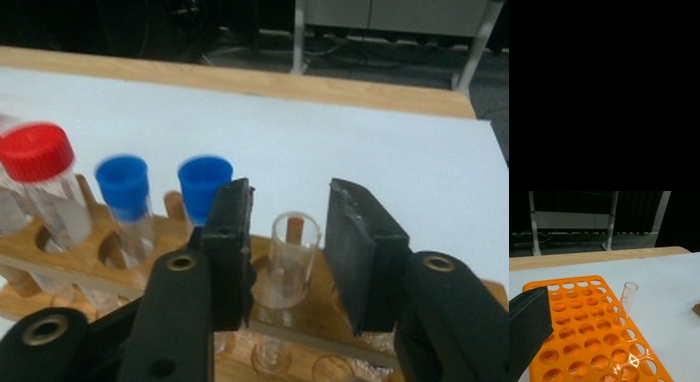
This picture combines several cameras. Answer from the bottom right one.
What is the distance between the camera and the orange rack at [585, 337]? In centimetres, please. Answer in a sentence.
Along the camera's viewing axis, the orange rack at [585, 337] is 19.5 centimetres out.
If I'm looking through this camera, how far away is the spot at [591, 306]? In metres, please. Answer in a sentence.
In camera coordinates, the spot at [591, 306] has a depth of 0.249 metres.
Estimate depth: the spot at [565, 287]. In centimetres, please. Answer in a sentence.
The camera is separated from the spot at [565, 287] by 27.4 centimetres.
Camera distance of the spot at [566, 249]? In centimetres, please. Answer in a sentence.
From the viewpoint of this photo, the spot at [566, 249] is 182.4 centimetres away.
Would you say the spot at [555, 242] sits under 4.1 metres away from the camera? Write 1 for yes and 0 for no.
1
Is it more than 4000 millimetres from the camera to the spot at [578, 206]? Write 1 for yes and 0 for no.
0
